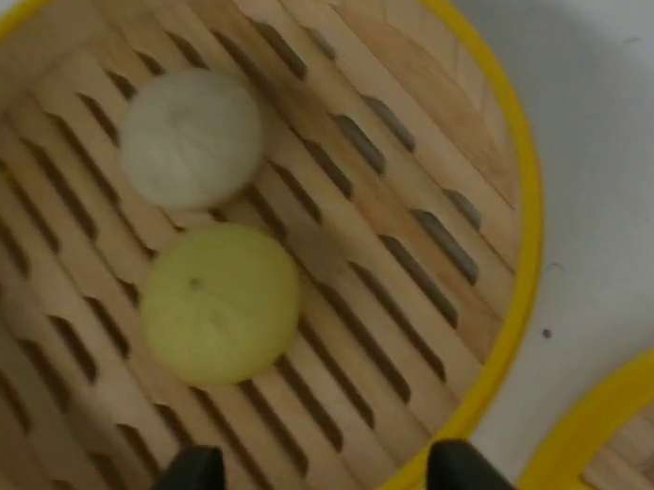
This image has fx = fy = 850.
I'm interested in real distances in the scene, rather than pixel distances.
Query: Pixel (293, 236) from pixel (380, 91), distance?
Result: Around 6.6 cm, point to point.
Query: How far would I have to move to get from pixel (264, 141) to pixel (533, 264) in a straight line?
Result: Roughly 11.9 cm in a straight line.
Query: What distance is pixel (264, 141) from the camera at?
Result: Looks like 34.4 cm.
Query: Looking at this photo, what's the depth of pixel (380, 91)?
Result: 33.7 cm, roughly.
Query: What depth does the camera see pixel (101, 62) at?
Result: About 34.8 cm from the camera.
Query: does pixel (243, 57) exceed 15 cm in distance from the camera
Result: Yep
